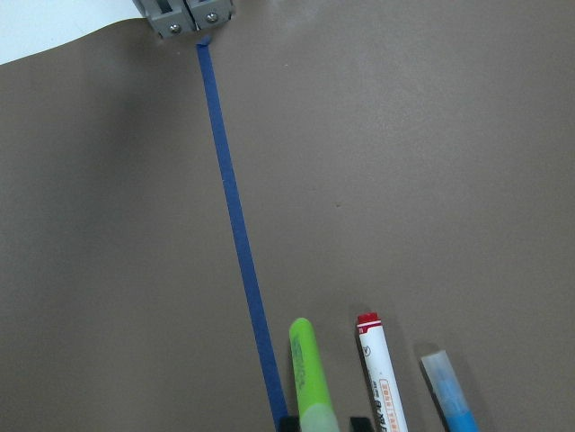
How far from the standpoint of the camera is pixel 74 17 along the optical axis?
0.394 m

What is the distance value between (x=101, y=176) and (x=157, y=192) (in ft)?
0.168

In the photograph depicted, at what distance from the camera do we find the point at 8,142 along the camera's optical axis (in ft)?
1.170

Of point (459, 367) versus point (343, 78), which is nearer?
point (459, 367)

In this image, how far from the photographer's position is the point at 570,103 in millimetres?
298

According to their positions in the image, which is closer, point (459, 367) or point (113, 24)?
point (459, 367)

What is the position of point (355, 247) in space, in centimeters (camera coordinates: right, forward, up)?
(4.7, 28.9, -2.3)

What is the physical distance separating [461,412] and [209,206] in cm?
21.3

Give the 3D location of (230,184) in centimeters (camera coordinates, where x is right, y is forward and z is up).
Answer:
(-4.4, 31.6, 2.3)

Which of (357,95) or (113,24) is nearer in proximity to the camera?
(357,95)

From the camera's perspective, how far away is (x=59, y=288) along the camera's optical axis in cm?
31.1

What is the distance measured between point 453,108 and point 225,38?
19.7cm

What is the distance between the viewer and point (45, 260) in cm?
31.9

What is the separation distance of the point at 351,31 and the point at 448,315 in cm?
23.3

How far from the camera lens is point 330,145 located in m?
0.314

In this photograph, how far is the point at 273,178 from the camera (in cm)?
31.3

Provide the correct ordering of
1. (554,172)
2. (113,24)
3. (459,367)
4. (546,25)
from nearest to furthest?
(459,367) < (554,172) < (546,25) < (113,24)

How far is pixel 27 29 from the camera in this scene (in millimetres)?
399

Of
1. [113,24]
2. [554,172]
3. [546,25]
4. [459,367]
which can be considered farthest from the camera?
[113,24]

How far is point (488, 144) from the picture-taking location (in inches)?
11.71

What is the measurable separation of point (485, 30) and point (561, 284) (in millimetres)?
200

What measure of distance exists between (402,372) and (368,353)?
27 mm

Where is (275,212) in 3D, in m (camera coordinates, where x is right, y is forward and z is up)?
(-0.009, 0.304, 0.001)
